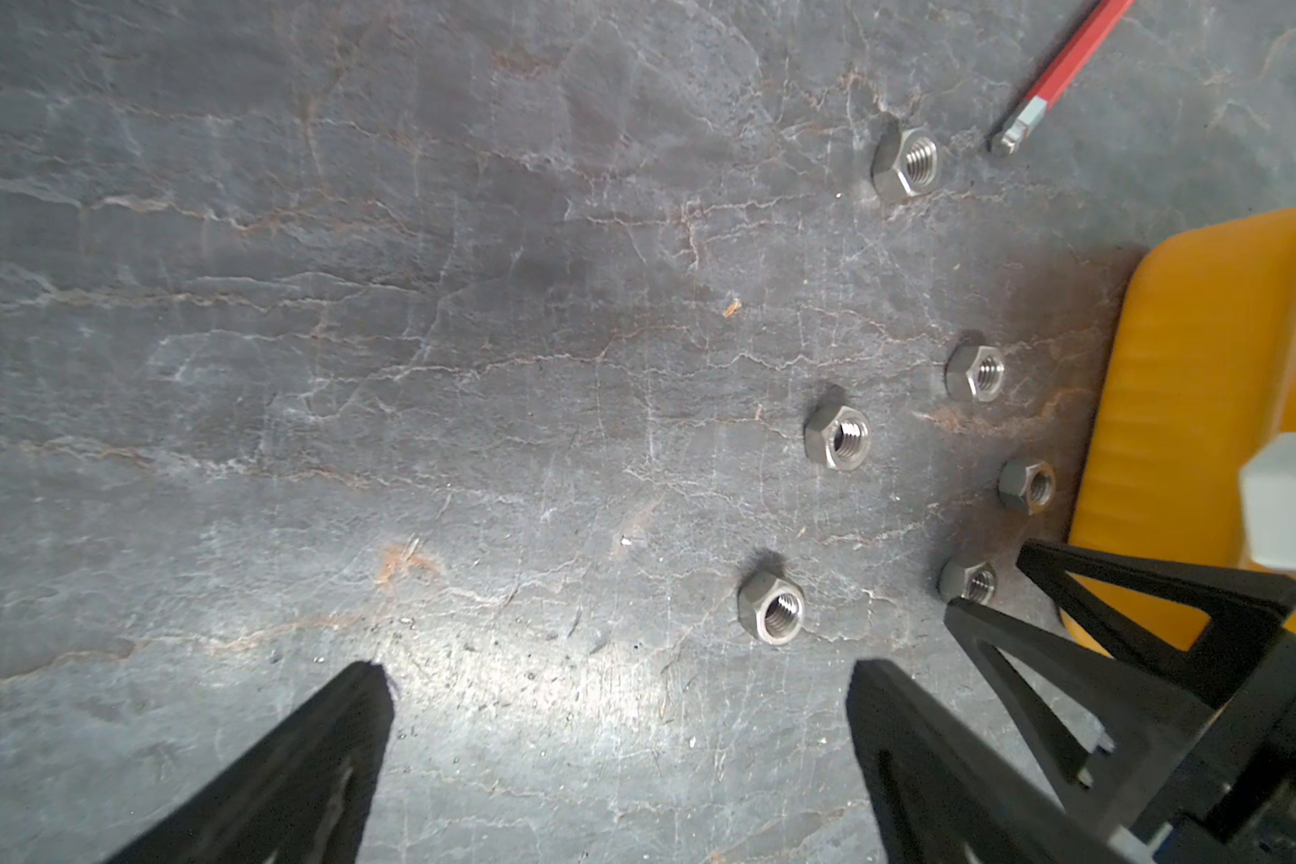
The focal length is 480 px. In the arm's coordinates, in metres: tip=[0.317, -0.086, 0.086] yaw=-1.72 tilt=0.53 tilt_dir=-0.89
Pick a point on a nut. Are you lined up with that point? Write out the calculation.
Nut: pixel (968, 580)
Where the gripper would land: (528, 561)
Gap right in the image ≈ 0.206 m
Gap up in the image ≈ -0.033 m
Image right, in the arm's axes = (cos(yaw), sin(yaw)) = (cos(-1.72), sin(-1.72)) = (-0.149, -0.989)
Image up, in the arm's axes = (-sin(yaw), cos(yaw)) = (0.989, -0.149)
Move = gap right × image right + gap up × image up = 0.206 × (-0.149, -0.989) + (-0.033) × (0.989, -0.149) = (-0.063, -0.199) m
New position = tip + move = (0.317, -0.086) + (-0.063, -0.199) = (0.254, -0.285) m
Length of the move = √((-0.063)² + (-0.199)²) = 0.209 m
Lined up (within 0.02 m)? 0.209 ≥ 0.02, so no
